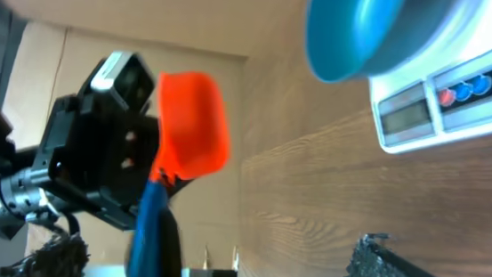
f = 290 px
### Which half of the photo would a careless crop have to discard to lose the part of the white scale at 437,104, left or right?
right

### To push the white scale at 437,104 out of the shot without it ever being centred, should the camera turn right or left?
left

